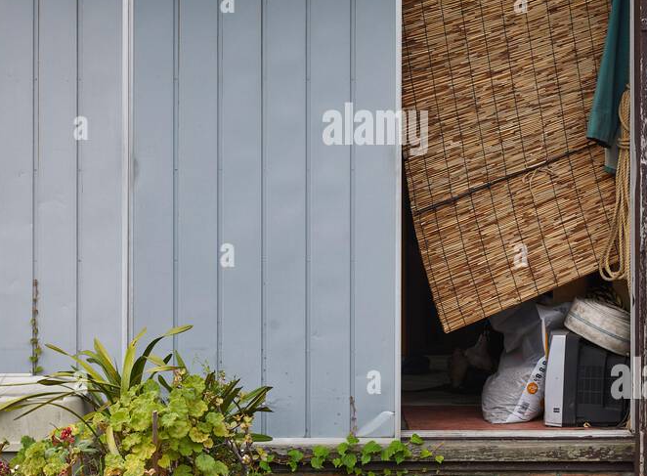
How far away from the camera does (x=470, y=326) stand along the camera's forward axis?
10.2m

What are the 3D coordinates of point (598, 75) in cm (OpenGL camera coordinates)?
(173, 102, -765)

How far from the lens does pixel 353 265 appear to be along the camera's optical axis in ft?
24.5

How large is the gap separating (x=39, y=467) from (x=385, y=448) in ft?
8.65

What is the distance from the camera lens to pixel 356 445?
7.46 meters

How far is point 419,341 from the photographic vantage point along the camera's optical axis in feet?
34.8

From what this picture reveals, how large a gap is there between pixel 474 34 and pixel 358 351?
2.16 m

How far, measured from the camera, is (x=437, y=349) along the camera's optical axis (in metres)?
10.5

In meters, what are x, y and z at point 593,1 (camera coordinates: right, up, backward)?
(1.72, 1.50, -7.70)

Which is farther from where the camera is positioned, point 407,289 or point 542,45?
point 407,289

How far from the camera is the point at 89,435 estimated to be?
218 inches

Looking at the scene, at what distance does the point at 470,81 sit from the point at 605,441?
240 centimetres

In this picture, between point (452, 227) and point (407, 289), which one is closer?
point (452, 227)

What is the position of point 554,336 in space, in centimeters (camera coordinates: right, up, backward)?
(148, -63, -788)

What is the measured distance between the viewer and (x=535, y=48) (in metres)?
7.80

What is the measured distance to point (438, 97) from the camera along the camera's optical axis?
7.87 meters

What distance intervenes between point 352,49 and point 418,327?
3843mm

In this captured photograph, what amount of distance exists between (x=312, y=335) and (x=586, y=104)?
2.28m

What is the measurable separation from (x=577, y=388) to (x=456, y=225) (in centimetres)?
128

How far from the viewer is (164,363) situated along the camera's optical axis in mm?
6429
